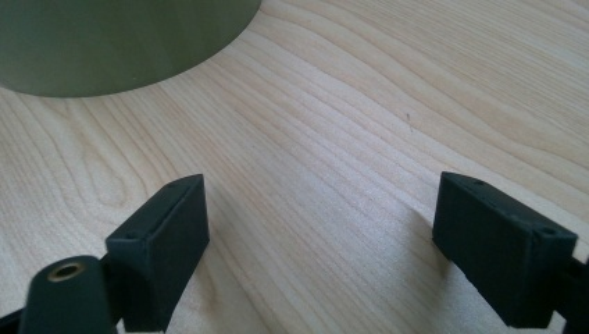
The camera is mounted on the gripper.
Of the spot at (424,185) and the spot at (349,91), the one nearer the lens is the spot at (424,185).
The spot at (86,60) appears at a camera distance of 11.7 cm.
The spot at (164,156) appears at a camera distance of 11.8 cm.
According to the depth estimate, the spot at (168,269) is 6.5 cm from the camera.
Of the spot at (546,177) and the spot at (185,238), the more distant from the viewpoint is the spot at (546,177).
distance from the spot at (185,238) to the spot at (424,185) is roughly 8.4 cm
